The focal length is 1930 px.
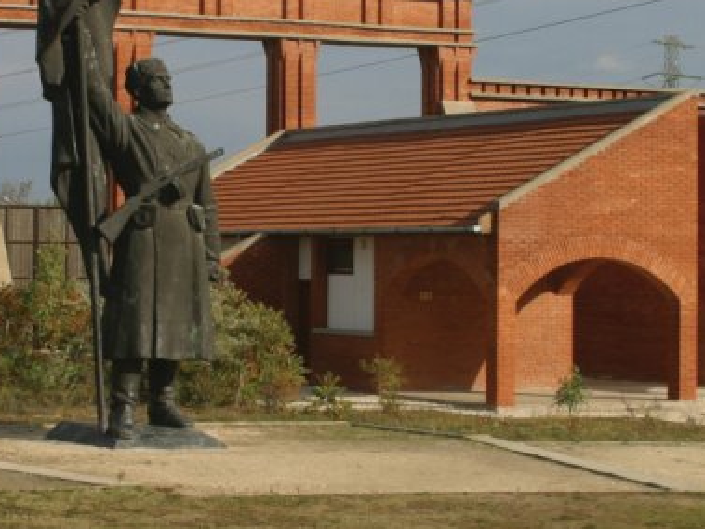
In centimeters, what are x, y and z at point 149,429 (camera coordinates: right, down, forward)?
(-172, 139, 1633)

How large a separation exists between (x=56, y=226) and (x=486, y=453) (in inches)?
758

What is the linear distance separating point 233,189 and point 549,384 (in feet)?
21.0

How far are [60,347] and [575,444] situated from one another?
6.06 metres

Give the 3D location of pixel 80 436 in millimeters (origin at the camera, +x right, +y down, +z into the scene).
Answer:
(-2322, 1472, 16470)

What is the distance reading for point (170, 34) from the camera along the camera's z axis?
33.9 m

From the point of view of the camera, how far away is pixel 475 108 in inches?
1447

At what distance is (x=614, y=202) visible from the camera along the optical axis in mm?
24447

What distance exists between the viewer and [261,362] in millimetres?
21086

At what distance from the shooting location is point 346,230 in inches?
1007

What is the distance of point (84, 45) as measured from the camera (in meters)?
15.6

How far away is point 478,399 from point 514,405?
175 cm

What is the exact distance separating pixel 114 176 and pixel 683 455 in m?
5.76

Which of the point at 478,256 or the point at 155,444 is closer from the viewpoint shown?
the point at 155,444

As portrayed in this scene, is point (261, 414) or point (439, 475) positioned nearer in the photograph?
point (439, 475)

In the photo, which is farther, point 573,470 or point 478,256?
point 478,256

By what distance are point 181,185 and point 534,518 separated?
4585 mm

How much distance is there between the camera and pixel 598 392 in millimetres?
27065

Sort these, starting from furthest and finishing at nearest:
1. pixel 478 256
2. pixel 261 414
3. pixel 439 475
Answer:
pixel 478 256
pixel 261 414
pixel 439 475

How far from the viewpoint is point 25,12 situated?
1287 inches

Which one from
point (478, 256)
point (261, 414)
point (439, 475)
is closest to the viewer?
point (439, 475)

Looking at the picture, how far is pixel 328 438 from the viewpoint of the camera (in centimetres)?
1794

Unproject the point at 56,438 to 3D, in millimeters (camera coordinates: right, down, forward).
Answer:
(-2562, 1508, 16678)
